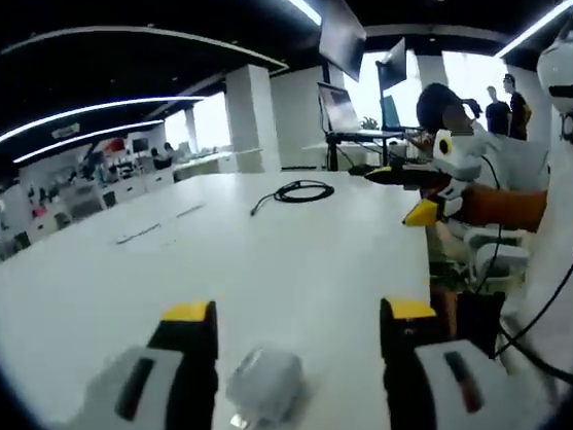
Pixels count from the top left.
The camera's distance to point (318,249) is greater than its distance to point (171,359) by 0.163 m.
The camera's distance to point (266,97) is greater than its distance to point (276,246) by 2.828 m.
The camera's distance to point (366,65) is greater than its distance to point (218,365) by 2.377 m.
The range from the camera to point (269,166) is 3.441 m.
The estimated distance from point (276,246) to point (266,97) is 3.415 m.
